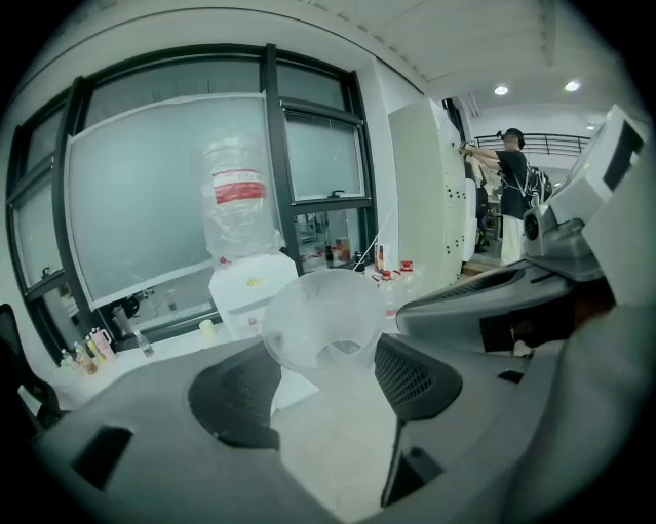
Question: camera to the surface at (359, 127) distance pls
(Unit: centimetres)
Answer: Roughly 120.8 cm from the viewpoint.

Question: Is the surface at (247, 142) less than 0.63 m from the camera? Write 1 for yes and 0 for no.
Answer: 1

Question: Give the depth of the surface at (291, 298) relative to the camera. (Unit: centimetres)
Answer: Estimated at 10.3 cm.

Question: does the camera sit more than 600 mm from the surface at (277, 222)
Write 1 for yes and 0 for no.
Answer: 1

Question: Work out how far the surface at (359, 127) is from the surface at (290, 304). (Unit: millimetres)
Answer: Around 1769 mm, point to point.

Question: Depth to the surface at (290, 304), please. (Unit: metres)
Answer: 0.102 m, roughly.

